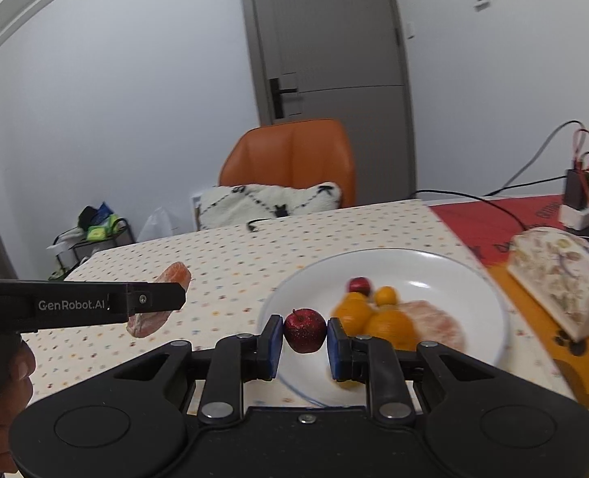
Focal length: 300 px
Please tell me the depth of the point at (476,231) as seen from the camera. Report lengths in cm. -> Approximately 40.2cm.
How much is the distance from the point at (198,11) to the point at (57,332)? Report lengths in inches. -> Approximately 69.8in.
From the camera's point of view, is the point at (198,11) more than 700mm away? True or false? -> True.
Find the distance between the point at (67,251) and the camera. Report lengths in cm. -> Approximately 176.2cm.
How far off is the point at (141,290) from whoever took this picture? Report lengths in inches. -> Approximately 4.7in.
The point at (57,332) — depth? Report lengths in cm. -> Approximately 31.9cm.
